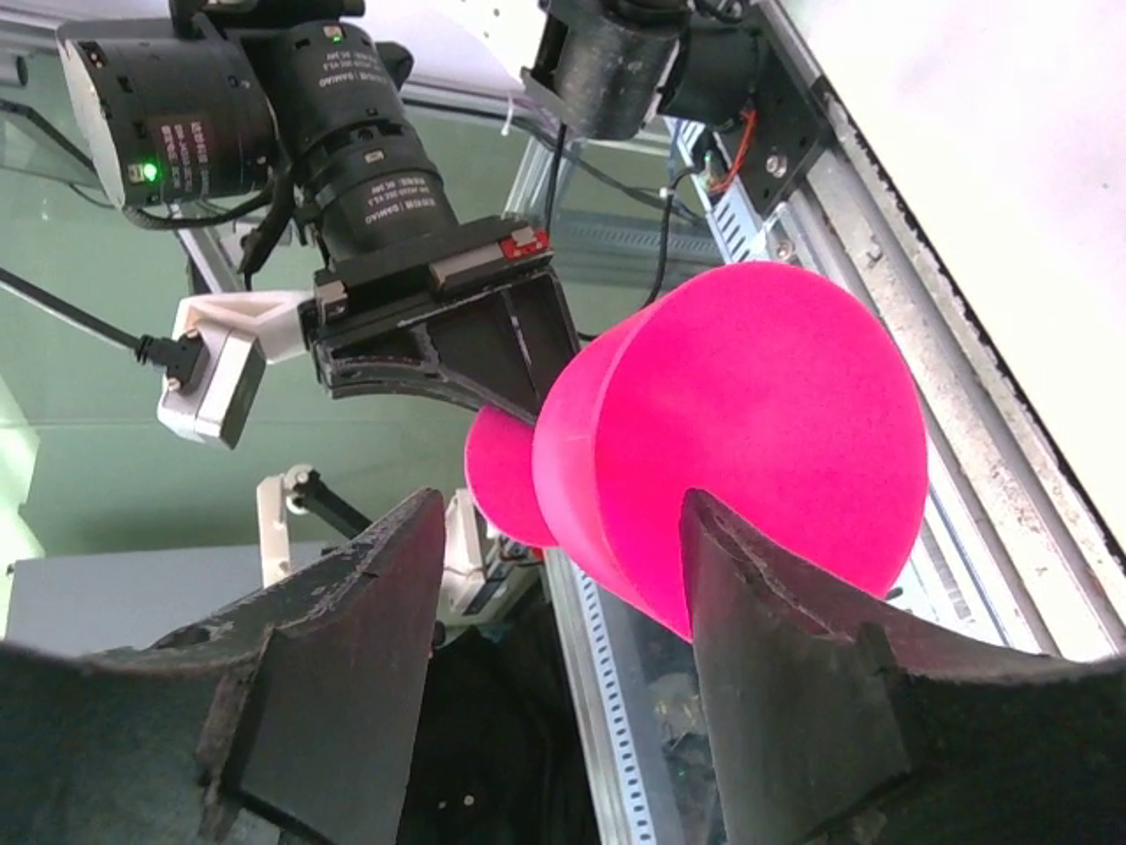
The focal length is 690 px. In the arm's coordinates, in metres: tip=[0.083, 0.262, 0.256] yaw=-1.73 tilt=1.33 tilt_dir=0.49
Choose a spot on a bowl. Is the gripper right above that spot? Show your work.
Bowl: at (757, 442)
Spot straight below the gripper: (567, 499)
Offset right in the picture ≈ 0.005 m
Offset up in the picture ≈ 0.012 m
Picture right, in the arm's axes = (cos(yaw), sin(yaw)) = (cos(-1.73), sin(-1.73)) = (-0.159, -0.987)
Picture up, in the arm's axes = (-sin(yaw), cos(yaw)) = (0.987, -0.159)
Move = offset right × picture right + offset up × picture up = 0.005 × (-0.159, -0.987) + 0.012 × (0.987, -0.159) = (0.011, -0.007) m
Target = tip + move = (0.083, 0.262) + (0.011, -0.007) = (0.094, 0.255) m
Length of the move = √(0.011² + (-0.007)²) = 0.013 m
Lined up (within 0.02 m)? 0.013 < 0.02, so yes
